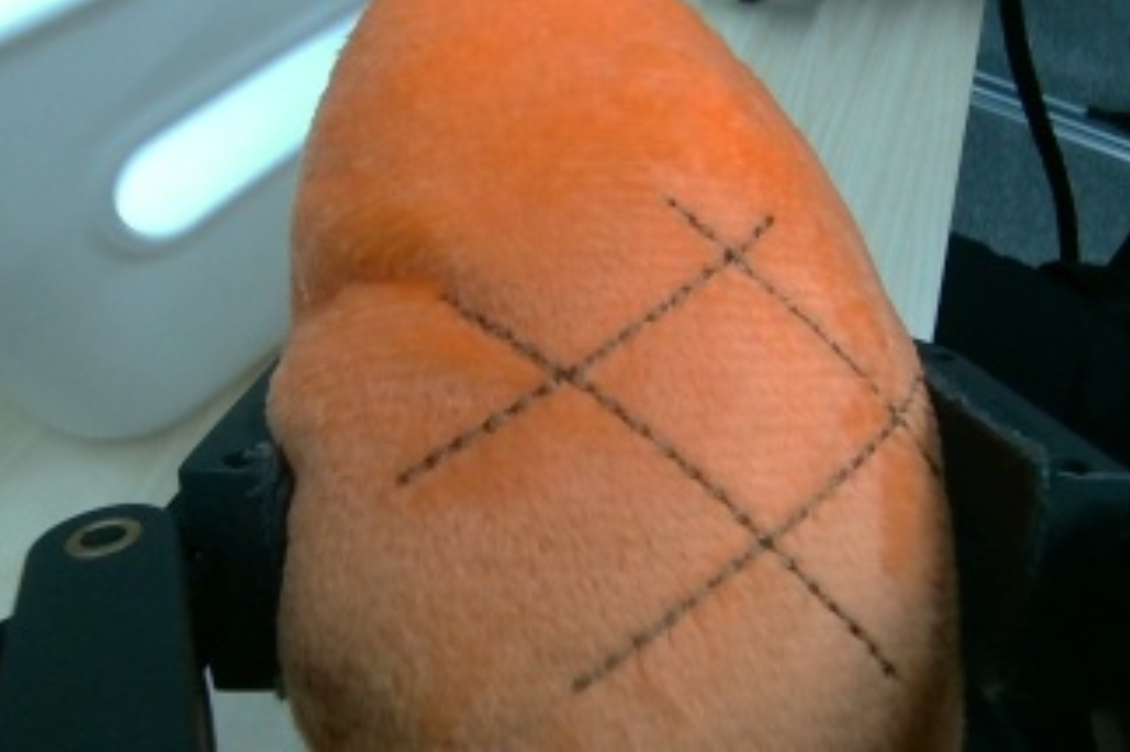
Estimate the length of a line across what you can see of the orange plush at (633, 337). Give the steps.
True span ~ 6.0 cm
Edge pixels: (286, 349), (901, 328)
Span in the image = sqrt((901 - 286)**2 + (349 - 328)**2) = 615 px
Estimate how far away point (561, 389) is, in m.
0.064
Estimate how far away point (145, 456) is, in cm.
23.3
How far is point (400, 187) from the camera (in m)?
0.071
